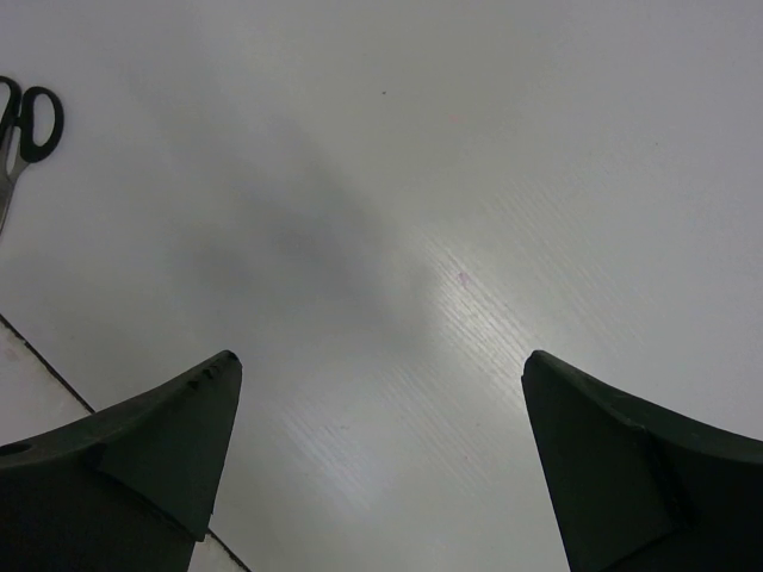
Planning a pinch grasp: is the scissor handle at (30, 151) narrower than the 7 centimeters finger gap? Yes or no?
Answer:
yes
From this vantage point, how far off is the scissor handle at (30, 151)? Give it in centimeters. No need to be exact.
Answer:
32 centimeters
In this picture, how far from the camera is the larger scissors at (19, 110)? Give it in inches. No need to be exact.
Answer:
12 inches
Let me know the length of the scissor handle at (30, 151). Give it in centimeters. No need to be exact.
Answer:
5 centimeters
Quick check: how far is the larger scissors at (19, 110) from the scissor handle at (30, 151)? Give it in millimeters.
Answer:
28 millimeters
